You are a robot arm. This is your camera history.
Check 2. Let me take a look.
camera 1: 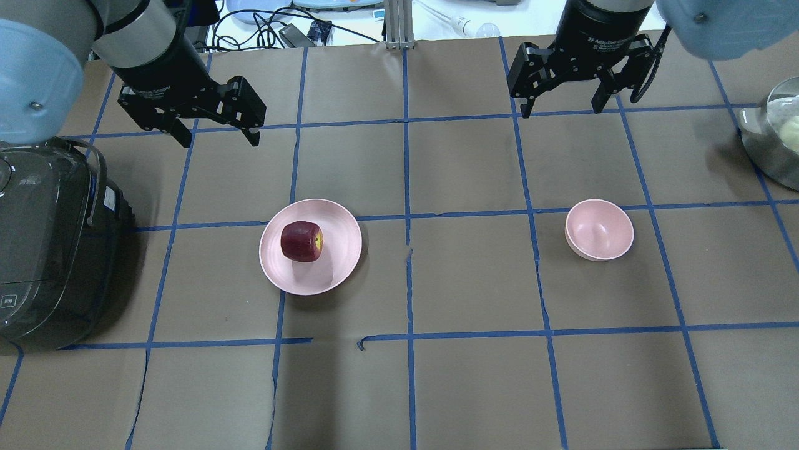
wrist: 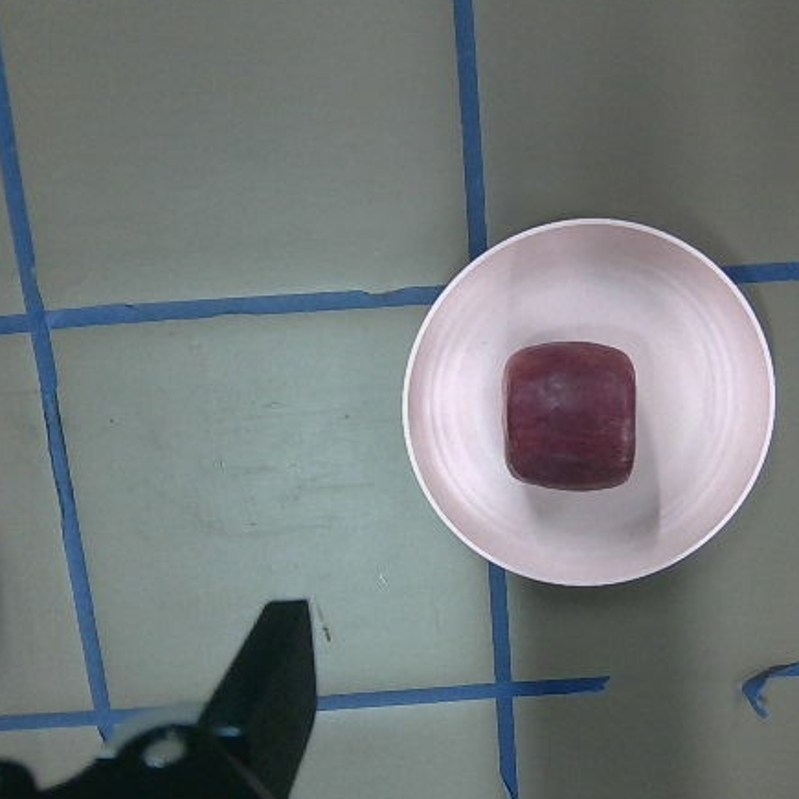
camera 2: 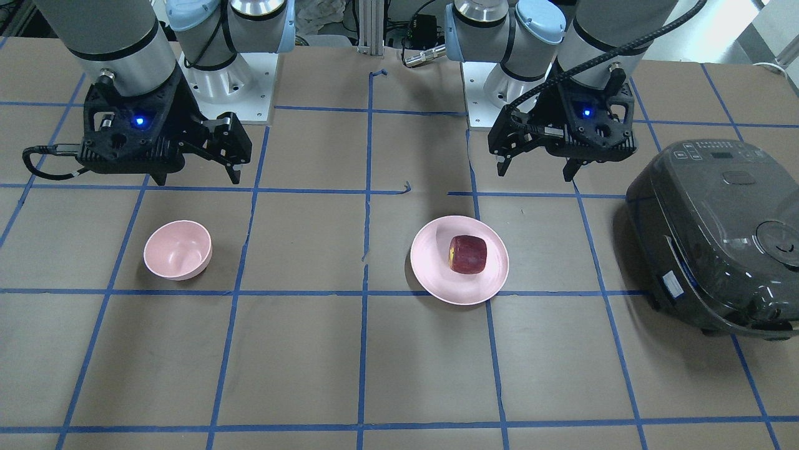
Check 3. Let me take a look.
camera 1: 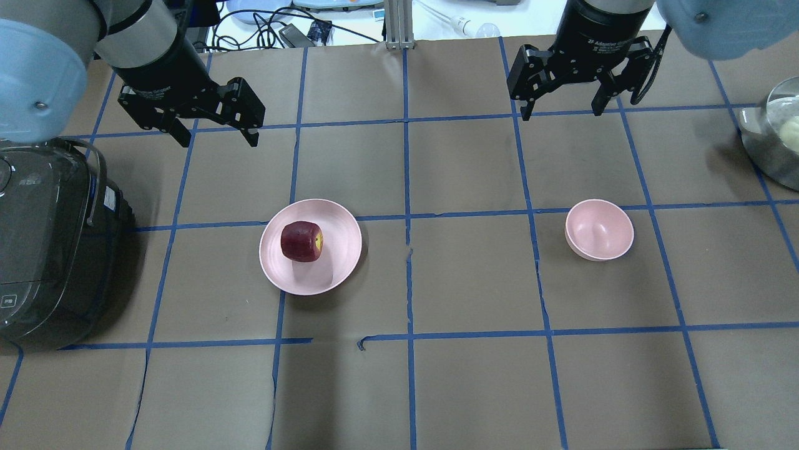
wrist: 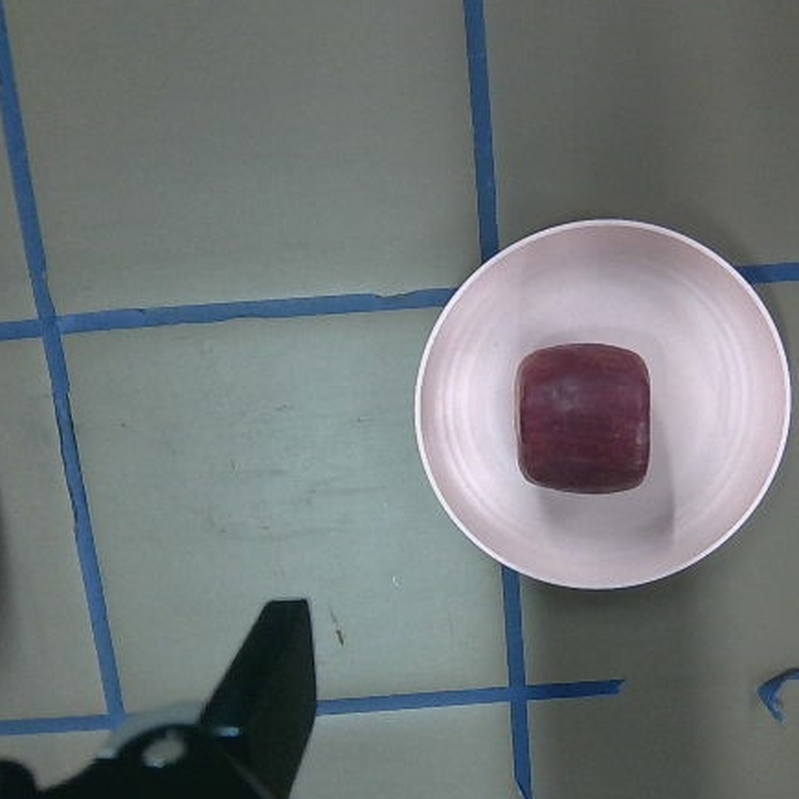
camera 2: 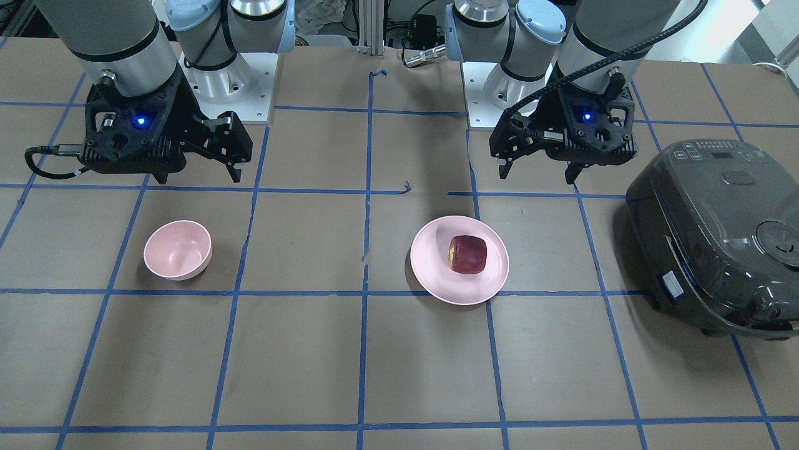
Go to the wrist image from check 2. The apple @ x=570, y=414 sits 0.398 metres from the camera.
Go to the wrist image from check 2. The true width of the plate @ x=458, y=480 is 0.195 metres.
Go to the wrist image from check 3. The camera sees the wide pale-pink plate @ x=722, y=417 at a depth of 0.469 metres.
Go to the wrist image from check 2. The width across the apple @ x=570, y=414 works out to 0.060 metres.
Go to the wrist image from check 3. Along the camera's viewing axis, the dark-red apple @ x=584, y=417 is 0.395 metres out.
